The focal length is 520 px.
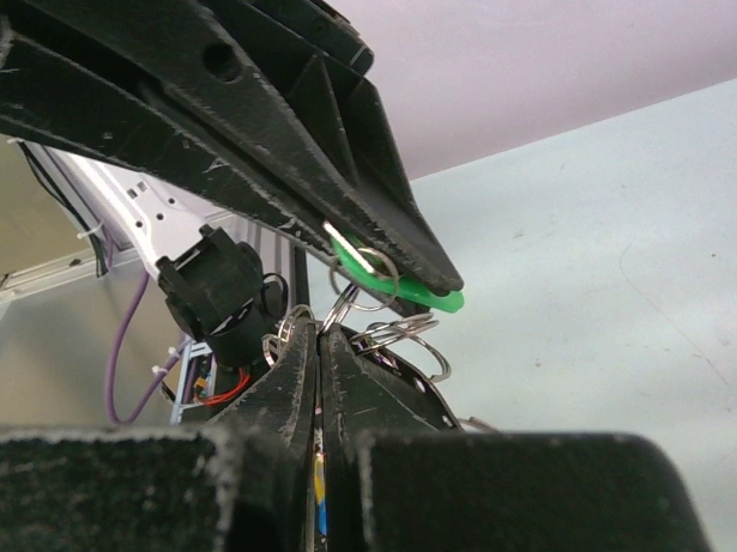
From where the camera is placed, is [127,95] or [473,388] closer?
[127,95]

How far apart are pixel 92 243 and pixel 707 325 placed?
29.73 inches

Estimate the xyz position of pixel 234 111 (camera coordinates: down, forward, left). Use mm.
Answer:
(-39, 120, 32)

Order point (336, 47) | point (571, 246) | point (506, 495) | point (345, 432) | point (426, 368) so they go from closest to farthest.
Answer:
point (506, 495), point (345, 432), point (336, 47), point (426, 368), point (571, 246)

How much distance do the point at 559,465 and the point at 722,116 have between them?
0.74 m

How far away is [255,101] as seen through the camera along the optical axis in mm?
120

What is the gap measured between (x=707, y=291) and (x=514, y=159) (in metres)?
0.29

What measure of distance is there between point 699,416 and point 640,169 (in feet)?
1.02

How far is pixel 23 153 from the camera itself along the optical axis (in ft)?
2.10

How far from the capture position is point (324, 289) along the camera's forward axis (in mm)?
592

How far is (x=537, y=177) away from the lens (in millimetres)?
636

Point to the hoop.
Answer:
[442, 369]

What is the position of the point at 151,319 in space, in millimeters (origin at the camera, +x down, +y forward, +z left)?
(55, 634, 277)

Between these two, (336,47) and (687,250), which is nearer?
(336,47)

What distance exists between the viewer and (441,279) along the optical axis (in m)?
0.14

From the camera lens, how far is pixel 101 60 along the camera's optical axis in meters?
0.11

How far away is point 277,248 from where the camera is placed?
0.67m

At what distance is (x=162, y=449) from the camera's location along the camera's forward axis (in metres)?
0.03
